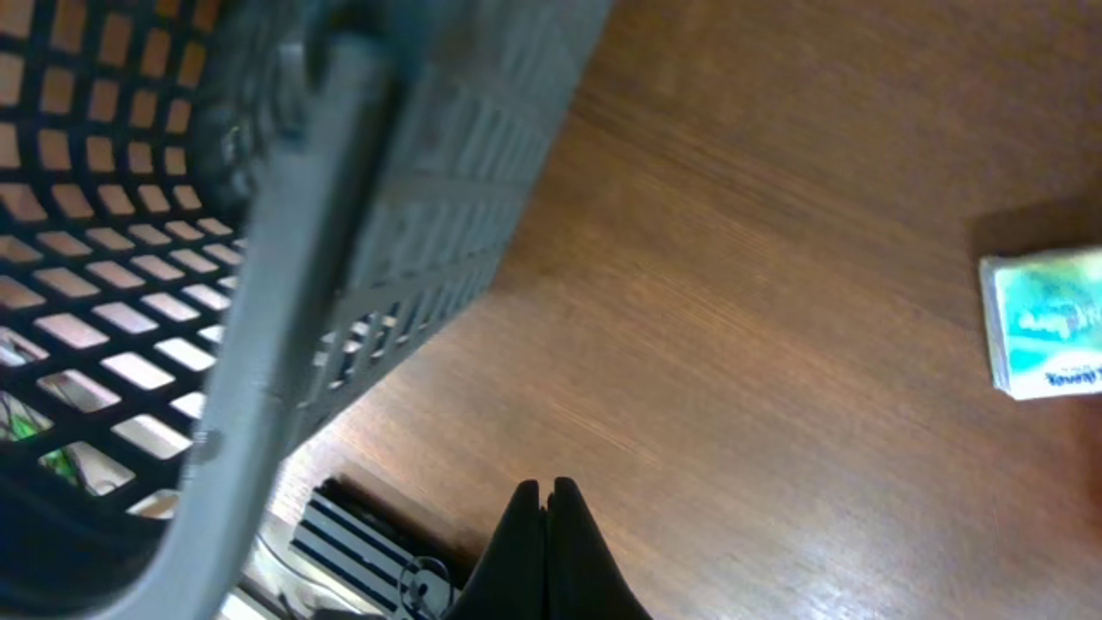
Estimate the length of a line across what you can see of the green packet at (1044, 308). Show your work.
True span ≈ 7.5 cm
Opposite edges: (1039, 254), (1053, 395)
Span in the image = √((1053 - 1039)² + (395 - 254)²) = 142 px
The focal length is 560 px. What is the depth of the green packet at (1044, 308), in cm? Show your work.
Distance from the camera = focal length × true span / span in the image = 560 × 7.5 / 142 = 29.6 cm
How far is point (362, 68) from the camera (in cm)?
8.7
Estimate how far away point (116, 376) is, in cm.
22.5
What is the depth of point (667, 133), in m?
0.342
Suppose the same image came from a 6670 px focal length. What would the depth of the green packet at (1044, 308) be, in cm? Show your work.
Distance from the camera = focal length × true span / span in the image = 6670 × 7.5 / 142 = 352.3 cm
